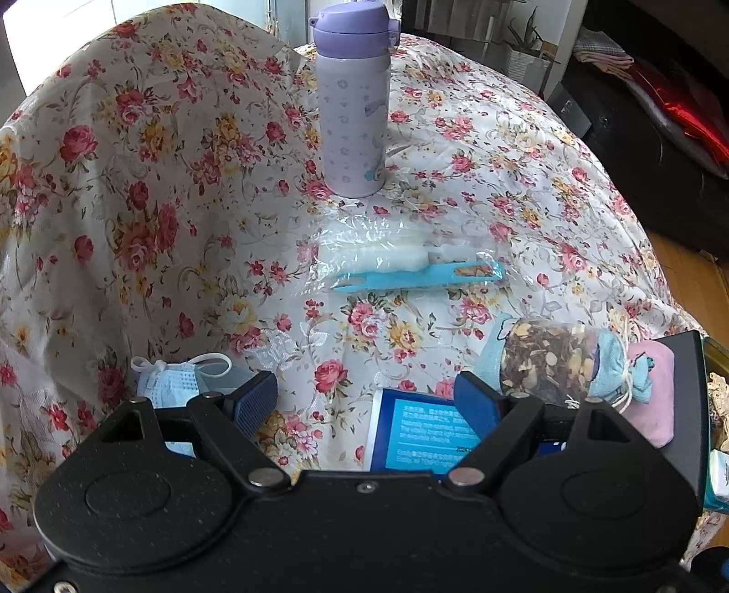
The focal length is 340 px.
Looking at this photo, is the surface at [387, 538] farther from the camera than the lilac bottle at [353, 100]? Nope.
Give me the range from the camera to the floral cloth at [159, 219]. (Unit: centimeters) 17.7 centimeters.
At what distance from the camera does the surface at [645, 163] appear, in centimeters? I'd estimate 69.7 centimeters.
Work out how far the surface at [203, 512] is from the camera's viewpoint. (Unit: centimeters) The surface at [203, 512] sits about 4.7 centimeters away.
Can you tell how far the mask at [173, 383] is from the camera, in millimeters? Maybe 147 millimeters.
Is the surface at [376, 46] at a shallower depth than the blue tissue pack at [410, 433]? Nope.
